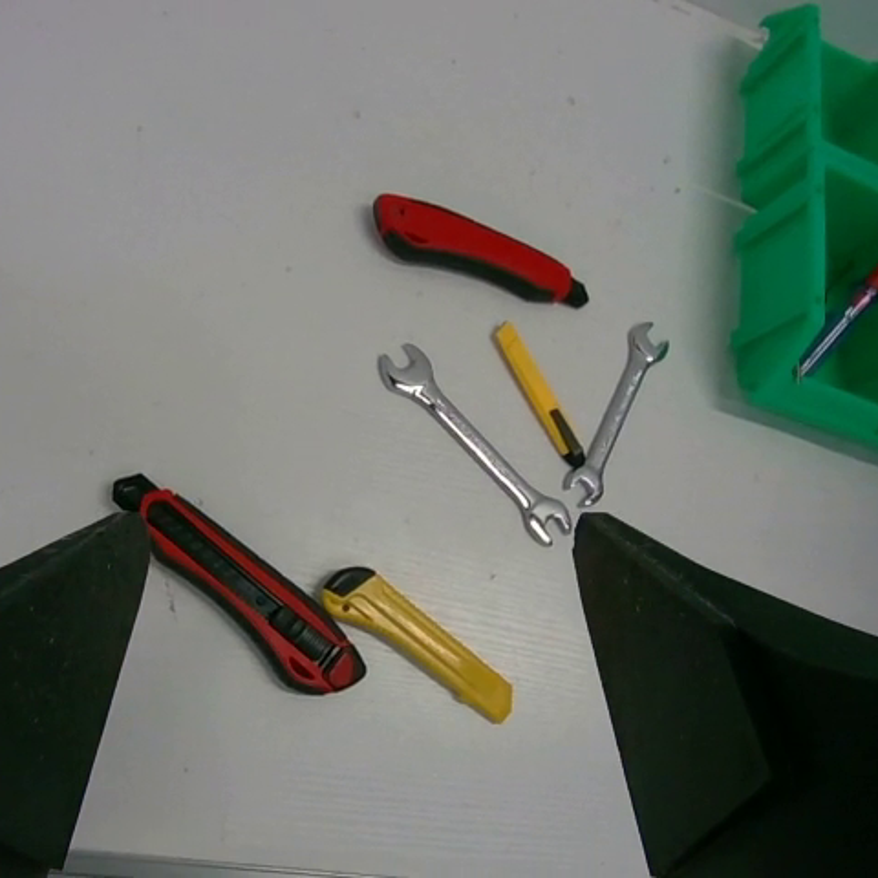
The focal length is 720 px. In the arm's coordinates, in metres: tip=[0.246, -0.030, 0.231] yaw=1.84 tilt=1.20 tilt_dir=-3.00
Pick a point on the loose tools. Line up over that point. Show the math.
Loose tools: at (246, 586)
Going straight down, the gripper lands at: (245, 607)
Offset right in the picture ≈ 0.000 m
Offset up in the picture ≈ 0.009 m
Picture right, in the arm's axes = (cos(yaw), sin(yaw)) = (cos(1.84), sin(1.84)) = (-0.266, 0.964)
Picture up, in the arm's axes = (-sin(yaw), cos(yaw)) = (-0.964, -0.266)
Move = offset right * picture right + offset up * picture up = 0.000 * (-0.266, 0.964) + 0.009 * (-0.964, -0.266) = (-0.009, -0.002) m
Target = tip + move = (0.246, -0.030) + (-0.009, -0.002) = (0.237, -0.032) m
Length of the move = sqrt((-0.009)^2 + (-0.002)^2) = 0.009 m
Lined up already (within 0.02 m)? 0.009 < 0.02, so yes
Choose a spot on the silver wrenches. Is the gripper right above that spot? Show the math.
Silver wrenches: at (465, 445)
Going straight down, the gripper lands at: (245, 607)
Offset right in the picture ≈ 0.129 m
Offset up in the picture ≈ 0.098 m
Picture right, in the arm's axes = (cos(yaw), sin(yaw)) = (cos(1.84), sin(1.84)) = (-0.266, 0.964)
Picture up, in the arm's axes = (-sin(yaw), cos(yaw)) = (-0.964, -0.266)
Move = offset right * picture right + offset up * picture up = 0.129 * (-0.266, 0.964) + 0.098 * (-0.964, -0.266) = (-0.129, 0.098) m
Target = tip + move = (0.246, -0.030) + (-0.129, 0.098) = (0.117, 0.068) m
Length of the move = sqrt((-0.129)^2 + 0.098^2) = 0.162 m
Lined up (within 0.02 m)? 0.162 >= 0.02, so no
